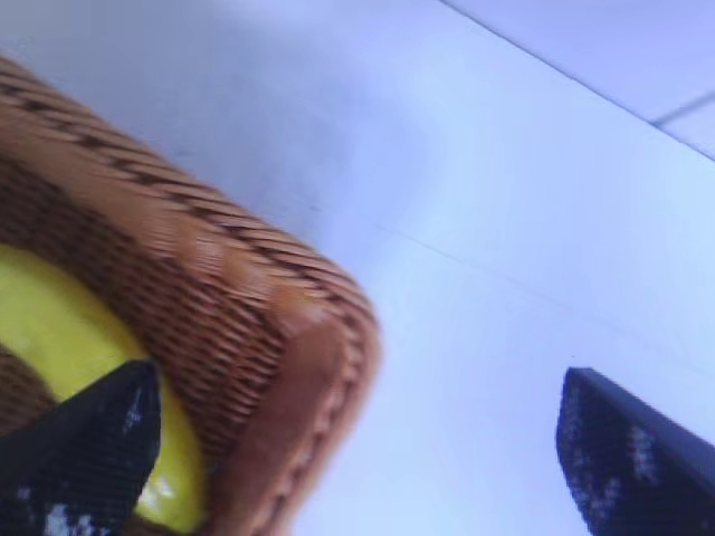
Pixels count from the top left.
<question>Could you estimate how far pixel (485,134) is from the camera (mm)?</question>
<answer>About 287 mm.</answer>
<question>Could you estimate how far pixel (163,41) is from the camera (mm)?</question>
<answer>About 270 mm.</answer>
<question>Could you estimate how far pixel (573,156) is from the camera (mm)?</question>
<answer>About 291 mm.</answer>
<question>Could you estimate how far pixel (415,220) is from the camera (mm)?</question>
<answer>About 280 mm.</answer>
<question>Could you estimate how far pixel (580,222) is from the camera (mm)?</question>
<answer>About 289 mm.</answer>
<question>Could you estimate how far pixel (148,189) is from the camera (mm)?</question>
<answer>About 193 mm.</answer>
